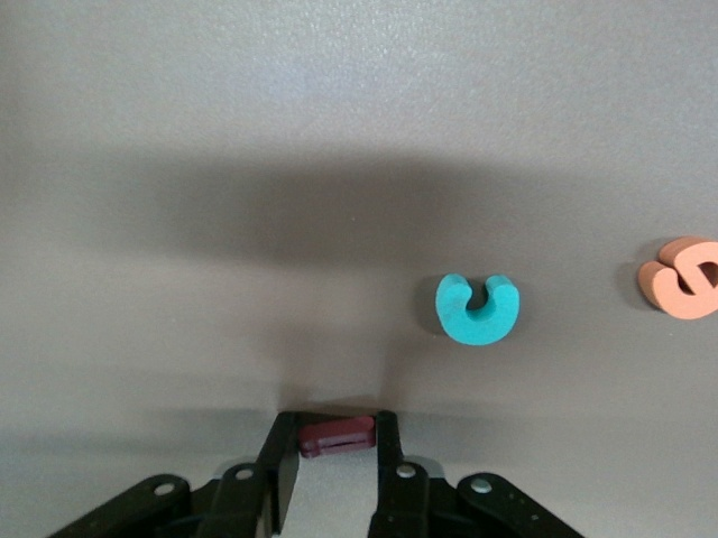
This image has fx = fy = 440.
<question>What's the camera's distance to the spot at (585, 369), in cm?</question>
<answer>14.8 cm from the camera.</answer>
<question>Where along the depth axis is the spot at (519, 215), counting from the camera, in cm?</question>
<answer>The camera is 13.0 cm from the spot at (519, 215).</answer>
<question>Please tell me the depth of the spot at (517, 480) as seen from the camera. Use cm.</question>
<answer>I'd estimate 16.5 cm.</answer>
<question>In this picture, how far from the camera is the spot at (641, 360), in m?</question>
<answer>Close to 0.147 m.</answer>
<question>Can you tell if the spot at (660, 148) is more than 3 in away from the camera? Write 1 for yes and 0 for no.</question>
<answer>1</answer>
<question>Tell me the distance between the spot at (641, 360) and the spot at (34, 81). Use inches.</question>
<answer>I'd say 8.0 in.</answer>
